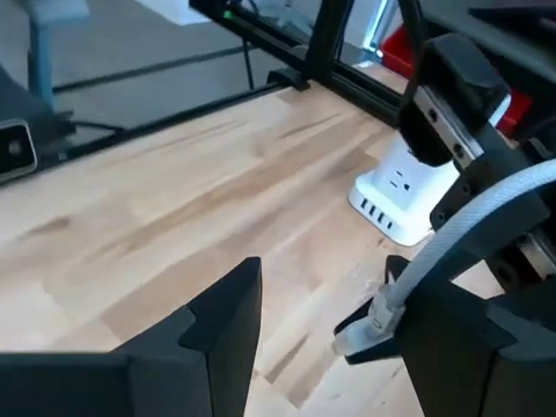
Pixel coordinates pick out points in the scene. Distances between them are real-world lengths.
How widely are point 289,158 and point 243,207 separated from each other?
100mm

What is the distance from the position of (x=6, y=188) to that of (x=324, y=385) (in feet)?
0.911

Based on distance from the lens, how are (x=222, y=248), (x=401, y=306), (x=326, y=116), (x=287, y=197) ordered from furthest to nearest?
(x=326, y=116), (x=287, y=197), (x=222, y=248), (x=401, y=306)

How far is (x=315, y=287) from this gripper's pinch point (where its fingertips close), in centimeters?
19.5

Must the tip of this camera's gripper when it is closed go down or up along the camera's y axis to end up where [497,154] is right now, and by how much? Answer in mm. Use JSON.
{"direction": "up", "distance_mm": 37}

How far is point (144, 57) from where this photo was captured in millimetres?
2026

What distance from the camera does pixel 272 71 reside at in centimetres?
55.7

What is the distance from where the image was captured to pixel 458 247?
122 millimetres

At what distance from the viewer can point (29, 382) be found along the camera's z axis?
1.40 inches

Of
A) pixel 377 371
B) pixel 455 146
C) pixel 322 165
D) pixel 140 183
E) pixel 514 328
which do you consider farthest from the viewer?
pixel 322 165

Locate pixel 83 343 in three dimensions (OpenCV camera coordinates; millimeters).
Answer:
(-116, 81, 228)

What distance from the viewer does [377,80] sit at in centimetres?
63.2

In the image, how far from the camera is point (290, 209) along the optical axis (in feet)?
1.167

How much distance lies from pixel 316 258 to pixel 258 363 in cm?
10.5

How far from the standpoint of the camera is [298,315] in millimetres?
277

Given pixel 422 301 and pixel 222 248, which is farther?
pixel 222 248

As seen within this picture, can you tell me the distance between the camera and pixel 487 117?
0.490 feet

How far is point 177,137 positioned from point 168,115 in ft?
0.137

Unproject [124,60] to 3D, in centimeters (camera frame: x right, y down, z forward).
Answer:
(-78.7, -76.0, 195.5)

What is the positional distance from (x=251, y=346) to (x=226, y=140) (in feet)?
1.114

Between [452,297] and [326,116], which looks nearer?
[452,297]

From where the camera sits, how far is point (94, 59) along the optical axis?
1.890 metres

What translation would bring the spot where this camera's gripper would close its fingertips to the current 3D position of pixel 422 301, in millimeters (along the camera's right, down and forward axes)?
(17, 2, -27)

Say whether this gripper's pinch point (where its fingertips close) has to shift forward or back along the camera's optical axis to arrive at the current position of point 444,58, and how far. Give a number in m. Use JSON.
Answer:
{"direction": "forward", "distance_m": 0.034}

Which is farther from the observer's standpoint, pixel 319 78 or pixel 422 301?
pixel 319 78

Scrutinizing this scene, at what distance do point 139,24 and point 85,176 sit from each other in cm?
233.4

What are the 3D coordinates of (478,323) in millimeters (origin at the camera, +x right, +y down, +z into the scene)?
(36, 21, 65)
